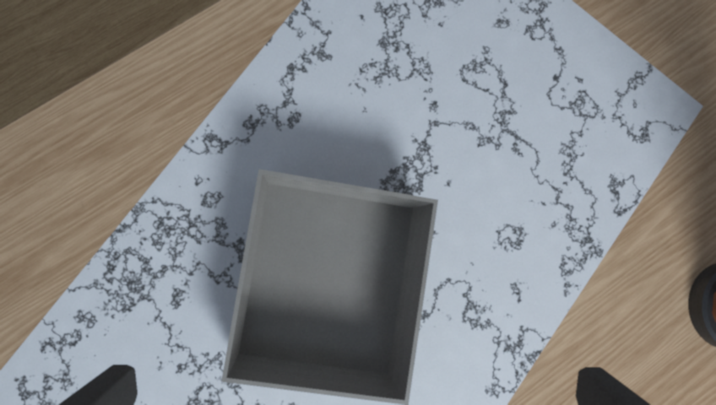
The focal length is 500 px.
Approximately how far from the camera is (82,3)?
45.25 inches

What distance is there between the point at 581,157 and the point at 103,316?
47.8cm

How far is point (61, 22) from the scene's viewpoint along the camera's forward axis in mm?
1141

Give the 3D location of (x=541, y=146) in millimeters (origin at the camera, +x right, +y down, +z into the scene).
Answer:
(184, -56, 497)

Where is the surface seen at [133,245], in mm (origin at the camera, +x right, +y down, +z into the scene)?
(-201, 38, 445)

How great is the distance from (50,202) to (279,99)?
22.4cm

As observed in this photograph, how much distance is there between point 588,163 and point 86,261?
1.600ft

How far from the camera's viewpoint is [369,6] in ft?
1.59

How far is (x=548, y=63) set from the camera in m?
0.50

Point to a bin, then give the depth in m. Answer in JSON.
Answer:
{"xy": [331, 289], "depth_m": 0.460}

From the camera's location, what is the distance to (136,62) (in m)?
0.46

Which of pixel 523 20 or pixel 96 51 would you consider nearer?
pixel 523 20

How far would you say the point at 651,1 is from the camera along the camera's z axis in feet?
1.72

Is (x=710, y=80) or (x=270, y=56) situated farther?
(x=710, y=80)

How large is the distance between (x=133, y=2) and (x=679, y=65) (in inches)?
44.25

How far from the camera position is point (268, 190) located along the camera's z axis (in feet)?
1.51

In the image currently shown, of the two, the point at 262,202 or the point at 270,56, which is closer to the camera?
the point at 262,202

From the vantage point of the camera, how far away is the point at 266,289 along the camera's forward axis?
0.45 m
